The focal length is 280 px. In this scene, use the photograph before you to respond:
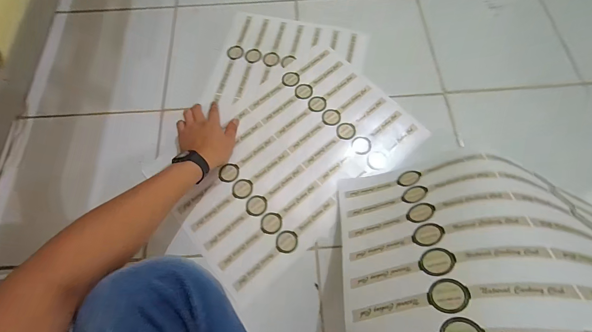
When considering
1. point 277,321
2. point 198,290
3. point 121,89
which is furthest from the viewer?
point 121,89

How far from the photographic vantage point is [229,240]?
489mm

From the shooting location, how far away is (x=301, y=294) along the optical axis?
0.459 m

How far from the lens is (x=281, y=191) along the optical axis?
0.516 meters

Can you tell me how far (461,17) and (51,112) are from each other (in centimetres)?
97.3

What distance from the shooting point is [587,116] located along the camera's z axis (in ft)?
1.805

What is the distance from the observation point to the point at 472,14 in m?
0.683

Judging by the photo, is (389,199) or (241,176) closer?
(389,199)

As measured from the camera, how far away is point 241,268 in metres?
0.470

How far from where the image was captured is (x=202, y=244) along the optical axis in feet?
1.595

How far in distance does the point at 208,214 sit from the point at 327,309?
0.264 m

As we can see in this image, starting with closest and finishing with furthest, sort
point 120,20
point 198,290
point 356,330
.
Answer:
point 198,290, point 356,330, point 120,20

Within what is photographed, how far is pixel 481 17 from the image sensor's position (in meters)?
0.680

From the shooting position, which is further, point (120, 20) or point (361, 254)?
point (120, 20)

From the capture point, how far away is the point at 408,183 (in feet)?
1.517

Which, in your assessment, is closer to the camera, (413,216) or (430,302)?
(430,302)

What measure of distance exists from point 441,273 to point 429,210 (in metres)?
0.102

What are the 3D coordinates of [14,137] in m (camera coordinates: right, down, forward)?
(-0.565, -0.058, 0.552)

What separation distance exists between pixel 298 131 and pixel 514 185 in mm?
362

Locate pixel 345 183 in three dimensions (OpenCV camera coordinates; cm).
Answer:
(9.3, 3.3, 51.7)

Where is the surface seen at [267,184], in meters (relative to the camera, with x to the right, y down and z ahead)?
(-0.054, 0.035, 0.521)

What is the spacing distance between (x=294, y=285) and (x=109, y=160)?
42.3 cm

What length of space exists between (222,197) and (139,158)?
0.187m
